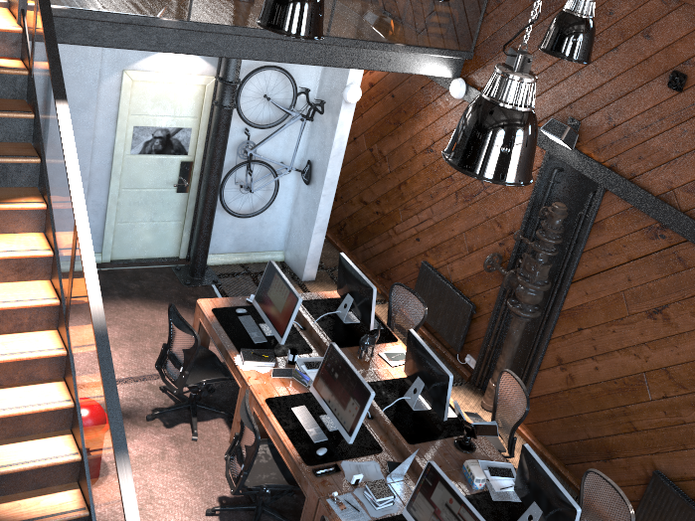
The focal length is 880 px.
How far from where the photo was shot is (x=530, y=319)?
8652 mm

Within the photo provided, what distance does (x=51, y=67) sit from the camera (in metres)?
5.85

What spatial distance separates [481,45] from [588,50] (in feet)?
8.50

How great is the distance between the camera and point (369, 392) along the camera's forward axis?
671 cm

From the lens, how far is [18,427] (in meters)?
5.71

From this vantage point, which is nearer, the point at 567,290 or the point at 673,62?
the point at 673,62

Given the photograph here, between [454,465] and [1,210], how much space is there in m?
3.85

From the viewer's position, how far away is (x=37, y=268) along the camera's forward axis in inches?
240

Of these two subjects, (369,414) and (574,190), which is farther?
(574,190)

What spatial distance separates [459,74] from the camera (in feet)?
31.0

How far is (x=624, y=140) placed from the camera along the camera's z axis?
7.59 meters

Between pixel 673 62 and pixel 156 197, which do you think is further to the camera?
pixel 156 197

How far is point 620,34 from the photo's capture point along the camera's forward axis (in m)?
7.57

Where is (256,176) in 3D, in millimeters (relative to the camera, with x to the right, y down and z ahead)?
(-1064, -982, 10384)

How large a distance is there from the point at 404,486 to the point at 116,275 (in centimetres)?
467

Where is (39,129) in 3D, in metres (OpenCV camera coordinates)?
(-2.15, -0.91, 6.30)

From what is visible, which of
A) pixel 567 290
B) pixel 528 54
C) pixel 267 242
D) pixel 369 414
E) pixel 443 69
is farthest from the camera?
pixel 267 242

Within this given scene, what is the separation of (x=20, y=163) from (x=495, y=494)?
13.9ft

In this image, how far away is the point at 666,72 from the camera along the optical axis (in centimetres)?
718

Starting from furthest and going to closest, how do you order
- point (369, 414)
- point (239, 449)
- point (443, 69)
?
point (443, 69) → point (369, 414) → point (239, 449)

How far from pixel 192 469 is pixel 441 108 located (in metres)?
4.76

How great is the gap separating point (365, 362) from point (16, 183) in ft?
11.1

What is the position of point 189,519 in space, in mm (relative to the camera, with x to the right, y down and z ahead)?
(-1218, 2004, 6955)
